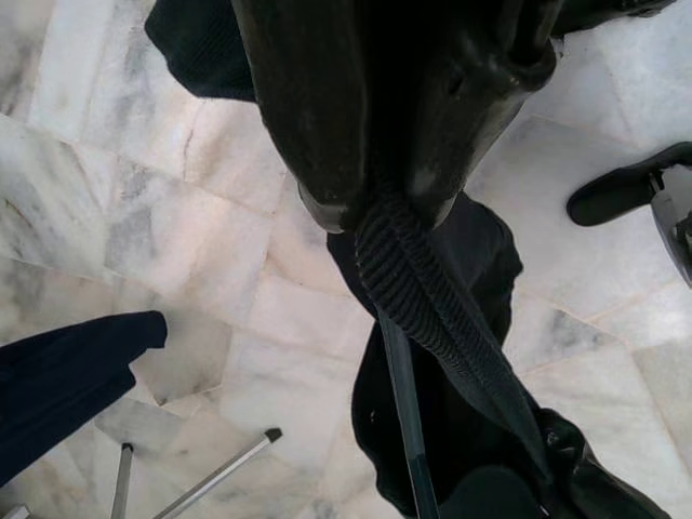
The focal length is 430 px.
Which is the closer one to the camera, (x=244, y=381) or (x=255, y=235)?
(x=255, y=235)

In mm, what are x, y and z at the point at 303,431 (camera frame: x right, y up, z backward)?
(-100, -385, -1010)

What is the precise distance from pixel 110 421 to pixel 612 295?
1.218m

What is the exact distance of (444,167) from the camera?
66 mm

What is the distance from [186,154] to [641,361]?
3.048ft

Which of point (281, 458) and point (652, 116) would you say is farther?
point (281, 458)

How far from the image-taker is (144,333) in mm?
853

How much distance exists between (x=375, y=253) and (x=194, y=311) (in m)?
0.962

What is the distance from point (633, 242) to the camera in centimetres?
68.9

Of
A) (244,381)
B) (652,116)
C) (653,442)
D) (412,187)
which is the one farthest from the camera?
(244,381)

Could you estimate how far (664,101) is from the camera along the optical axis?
616mm

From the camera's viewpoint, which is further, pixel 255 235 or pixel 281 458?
pixel 281 458

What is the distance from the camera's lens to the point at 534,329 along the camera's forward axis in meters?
0.798

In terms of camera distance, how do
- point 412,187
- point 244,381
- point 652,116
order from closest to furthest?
point 412,187
point 652,116
point 244,381

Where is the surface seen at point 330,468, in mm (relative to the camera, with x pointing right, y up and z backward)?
(-37, -484, -1034)

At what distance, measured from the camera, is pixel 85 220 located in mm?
958

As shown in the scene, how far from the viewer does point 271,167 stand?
0.810 metres

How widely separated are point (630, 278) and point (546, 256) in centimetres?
13.9

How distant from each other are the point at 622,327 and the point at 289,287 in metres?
0.617

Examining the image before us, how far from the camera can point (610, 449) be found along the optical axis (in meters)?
0.834

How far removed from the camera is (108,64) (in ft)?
2.711

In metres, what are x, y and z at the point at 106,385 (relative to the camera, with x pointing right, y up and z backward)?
(-0.455, -0.224, -0.814)

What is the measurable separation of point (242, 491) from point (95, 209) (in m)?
0.792
